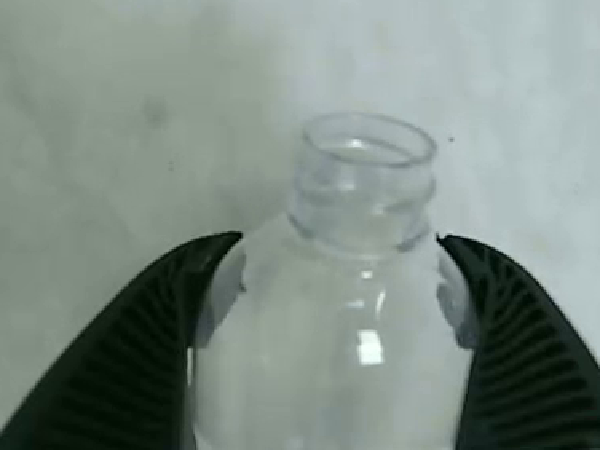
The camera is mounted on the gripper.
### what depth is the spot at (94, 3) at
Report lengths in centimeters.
The spot at (94, 3) sits 12.8 cm from the camera.

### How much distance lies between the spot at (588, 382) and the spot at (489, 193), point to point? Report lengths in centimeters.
distance from the spot at (588, 382) to the spot at (489, 193) is roughly 4.7 cm

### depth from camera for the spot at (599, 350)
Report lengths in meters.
Along the camera's viewing axis, the spot at (599, 350) is 0.139 m out.

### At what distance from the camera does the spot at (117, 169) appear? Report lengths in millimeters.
In camera coordinates, the spot at (117, 169) has a depth of 136 mm.

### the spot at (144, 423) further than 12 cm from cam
no

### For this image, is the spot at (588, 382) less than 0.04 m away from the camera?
no

